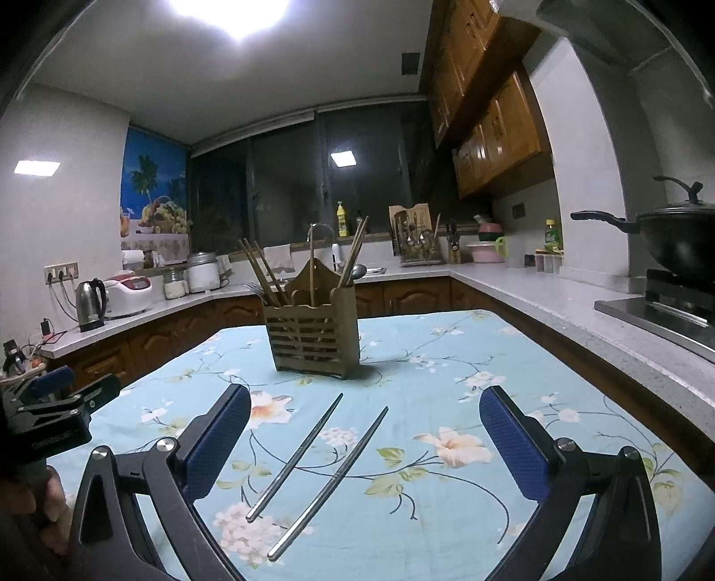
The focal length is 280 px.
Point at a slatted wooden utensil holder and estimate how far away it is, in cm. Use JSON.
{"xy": [313, 339], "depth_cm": 41.8}
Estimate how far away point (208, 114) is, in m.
1.605
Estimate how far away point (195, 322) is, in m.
1.370
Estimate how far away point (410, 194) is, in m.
1.975
